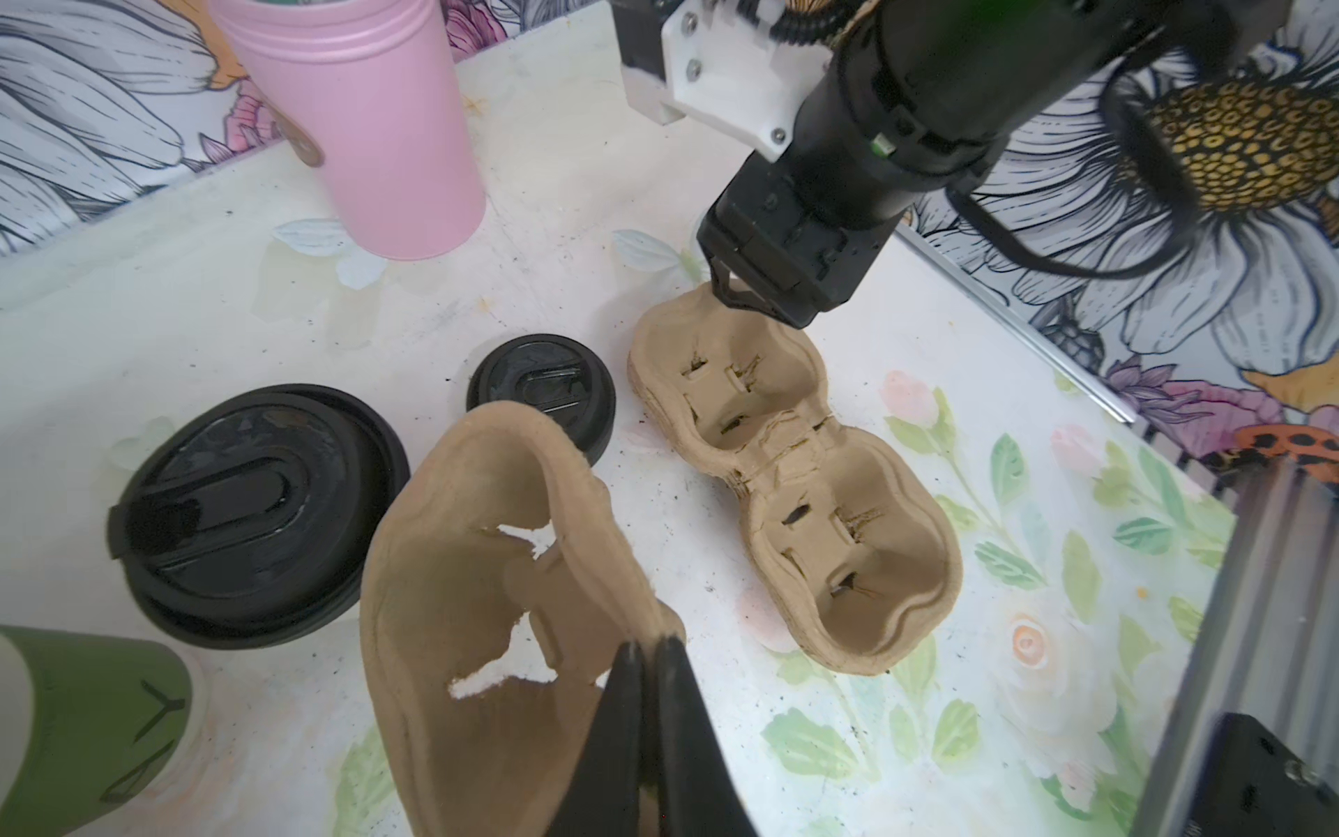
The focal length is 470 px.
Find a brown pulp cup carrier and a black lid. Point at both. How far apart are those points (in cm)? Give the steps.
Brown pulp cup carrier: pixel (848, 533), depth ≈ 28.5 cm
Black lid: pixel (244, 521), depth ≈ 15.6 cm
Offset across the image ≈ 25.7 cm
Depth offset = 28.5 - 15.6 = 12.9 cm
Distance = sqrt(offset across the image^2 + depth offset^2) = sqrt(25.7^2 + 12.9^2) = 28.8 cm
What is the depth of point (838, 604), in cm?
26.7
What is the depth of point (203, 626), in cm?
15.1
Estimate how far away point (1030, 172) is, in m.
0.391
